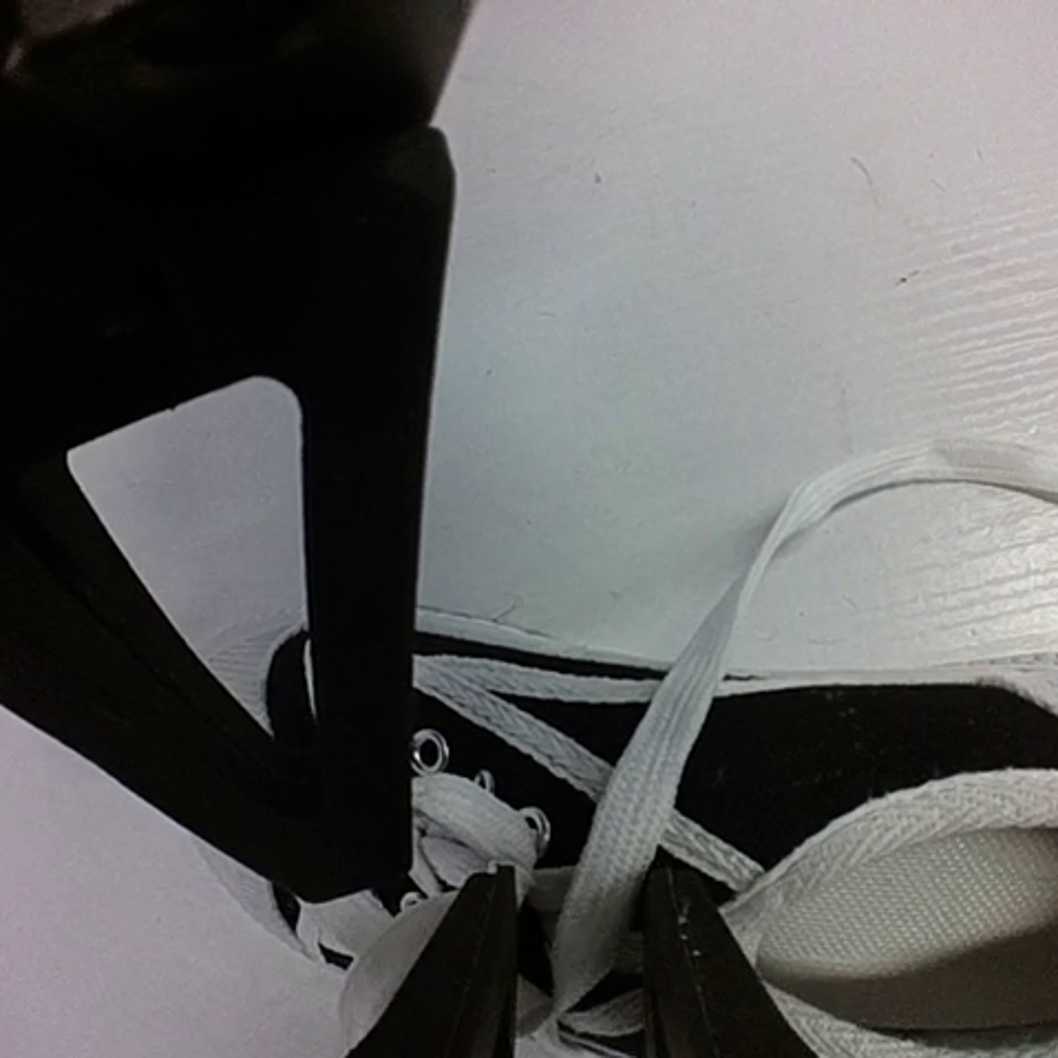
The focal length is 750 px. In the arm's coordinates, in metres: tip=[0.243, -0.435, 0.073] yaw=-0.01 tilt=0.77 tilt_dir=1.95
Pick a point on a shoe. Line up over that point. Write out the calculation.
Shoe: pixel (1039, 855)
Going straight down, the gripper lands at: (593, 898)
Error right in the image ≈ 0.067 m
Error up in the image ≈ -0.003 m
Image right, in the arm's axes = (cos(yaw), sin(yaw)) = (cos(-0.01), sin(-0.01)) = (1.000, -0.010)
Image up, in the arm's axes = (-sin(yaw), cos(yaw)) = (0.010, 1.000)
Move = error right × image right + error up × image up = 0.067 × (1.000, -0.010) + (-0.003) × (0.010, 1.000) = (0.067, -0.004) m
Goal = tip + move = (0.243, -0.435) + (0.067, -0.004) = (0.310, -0.439) m
Distance to move = √(0.067² + (-0.004)²) = 0.067 m
Lined up already (within 0.02 m)? 0.067 ≥ 0.02, so no
